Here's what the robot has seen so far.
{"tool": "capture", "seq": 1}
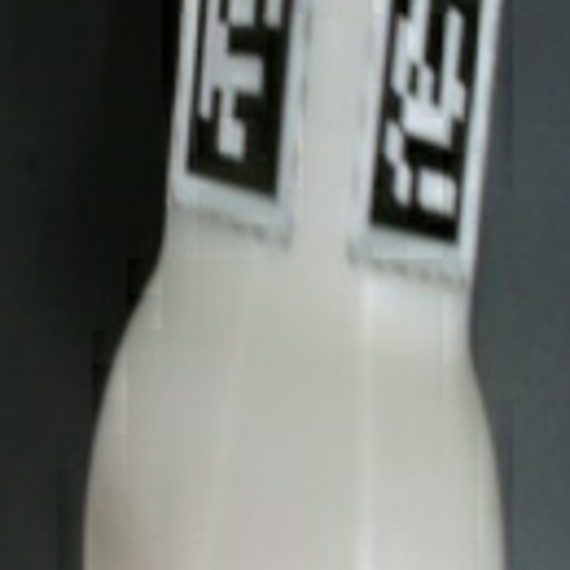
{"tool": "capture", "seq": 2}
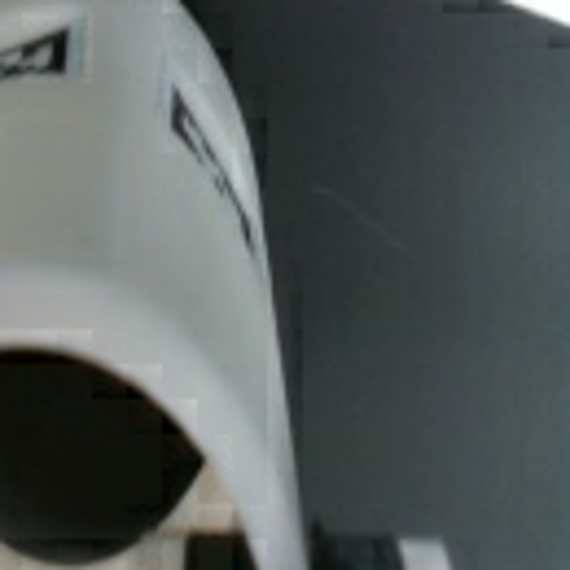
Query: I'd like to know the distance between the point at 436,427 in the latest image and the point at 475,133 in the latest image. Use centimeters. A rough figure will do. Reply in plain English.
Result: Close to 4cm.
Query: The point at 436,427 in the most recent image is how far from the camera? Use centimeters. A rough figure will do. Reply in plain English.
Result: The camera is 18cm from the point at 436,427 in the most recent image.
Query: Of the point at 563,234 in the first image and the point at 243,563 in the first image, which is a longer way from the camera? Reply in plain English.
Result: The farther one is the point at 563,234 in the first image.
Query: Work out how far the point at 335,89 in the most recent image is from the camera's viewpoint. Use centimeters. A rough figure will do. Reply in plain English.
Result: Close to 17cm.
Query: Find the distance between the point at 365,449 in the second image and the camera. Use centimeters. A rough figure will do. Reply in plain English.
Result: Depth: 18cm.
